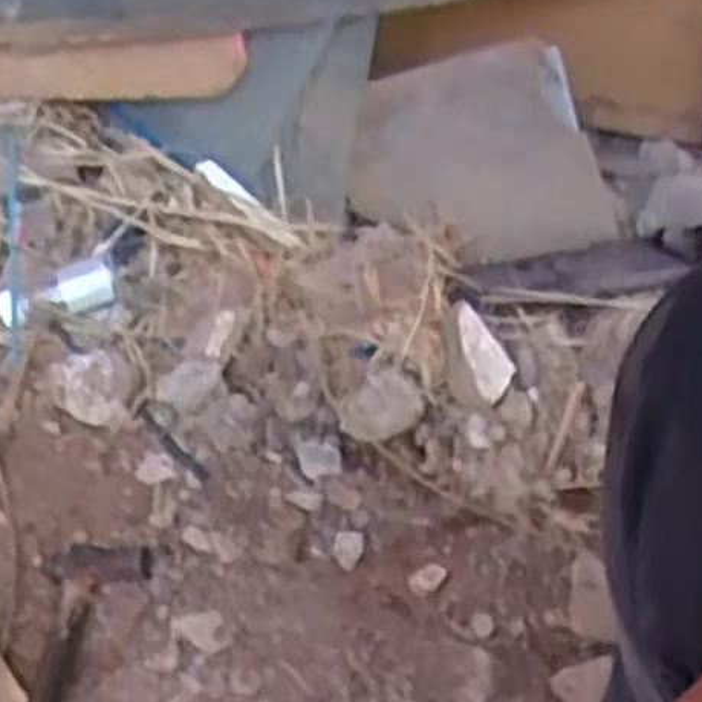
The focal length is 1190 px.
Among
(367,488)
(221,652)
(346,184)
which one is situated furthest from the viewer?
(346,184)

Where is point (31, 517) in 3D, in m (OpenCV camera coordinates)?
(-0.235, 0.123, 0.871)

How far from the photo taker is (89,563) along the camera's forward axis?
835 millimetres

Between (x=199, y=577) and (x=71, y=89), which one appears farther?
(x=71, y=89)

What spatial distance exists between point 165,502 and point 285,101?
332 millimetres

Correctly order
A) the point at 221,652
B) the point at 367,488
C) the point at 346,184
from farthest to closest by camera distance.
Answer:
the point at 346,184 → the point at 367,488 → the point at 221,652

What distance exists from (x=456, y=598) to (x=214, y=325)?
28.3cm

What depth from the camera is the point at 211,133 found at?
101.2 centimetres

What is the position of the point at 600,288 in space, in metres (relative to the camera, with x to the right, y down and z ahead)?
(0.189, -0.048, 0.905)

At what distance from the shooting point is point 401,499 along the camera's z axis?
0.86 m

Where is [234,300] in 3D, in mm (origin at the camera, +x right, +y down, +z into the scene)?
(-93, -41, 951)

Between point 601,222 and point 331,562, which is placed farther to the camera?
point 601,222

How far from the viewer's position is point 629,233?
38.03 inches

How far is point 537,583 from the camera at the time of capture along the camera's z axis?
829 mm

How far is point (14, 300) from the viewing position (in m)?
0.94

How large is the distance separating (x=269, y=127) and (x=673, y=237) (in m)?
0.33

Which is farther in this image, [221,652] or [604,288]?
[604,288]

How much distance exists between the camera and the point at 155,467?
0.88 m

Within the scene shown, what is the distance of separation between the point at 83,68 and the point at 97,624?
47.4 centimetres

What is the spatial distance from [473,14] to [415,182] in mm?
140

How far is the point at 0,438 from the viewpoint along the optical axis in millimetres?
902

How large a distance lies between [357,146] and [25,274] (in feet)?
0.96

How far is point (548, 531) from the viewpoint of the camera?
0.84 m
